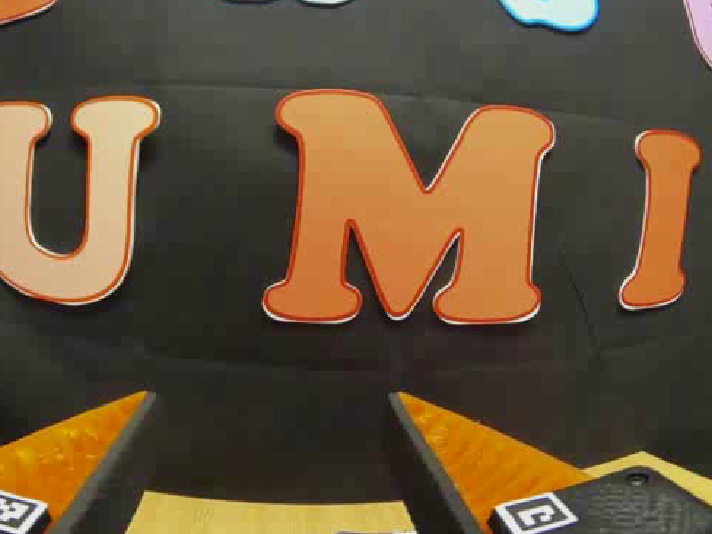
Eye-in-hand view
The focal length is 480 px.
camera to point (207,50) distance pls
53.6 cm.
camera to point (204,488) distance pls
65.6 cm.
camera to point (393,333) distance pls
61.4 cm.
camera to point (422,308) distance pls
60.9 cm.
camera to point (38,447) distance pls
10.0 cm.
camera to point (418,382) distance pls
63.4 cm.
